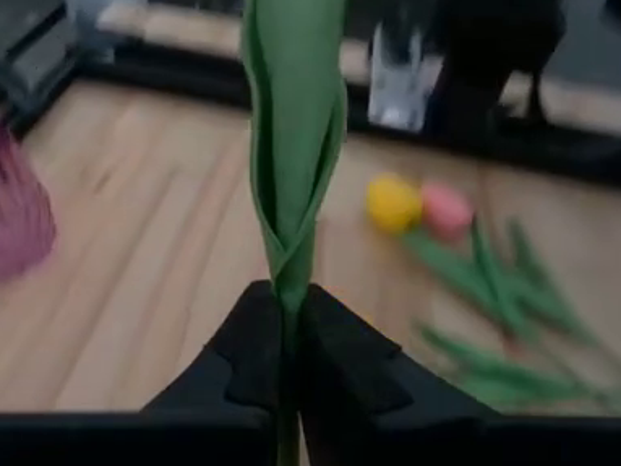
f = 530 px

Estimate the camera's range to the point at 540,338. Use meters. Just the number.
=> 0.363
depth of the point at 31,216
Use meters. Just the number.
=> 0.294
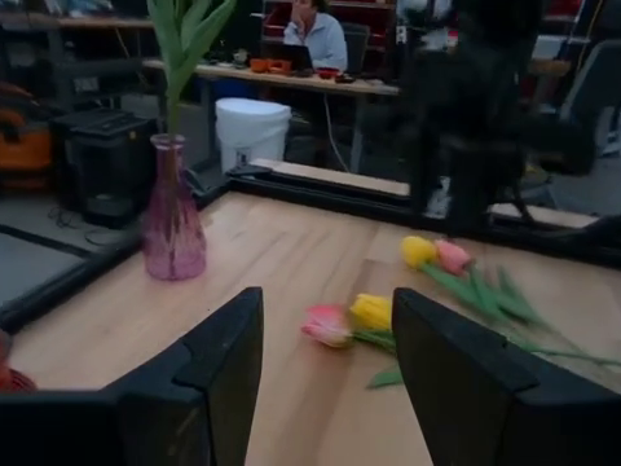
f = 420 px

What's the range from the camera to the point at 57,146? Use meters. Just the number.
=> 2.221
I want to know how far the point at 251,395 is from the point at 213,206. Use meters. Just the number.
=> 0.548
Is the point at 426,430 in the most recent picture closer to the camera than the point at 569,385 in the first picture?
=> yes
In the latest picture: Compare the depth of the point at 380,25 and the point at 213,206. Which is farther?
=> point at 380,25
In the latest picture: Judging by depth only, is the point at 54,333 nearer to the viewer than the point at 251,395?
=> no
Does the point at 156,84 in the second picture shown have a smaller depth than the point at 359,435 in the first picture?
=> no
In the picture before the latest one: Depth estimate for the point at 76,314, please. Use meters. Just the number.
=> 0.309
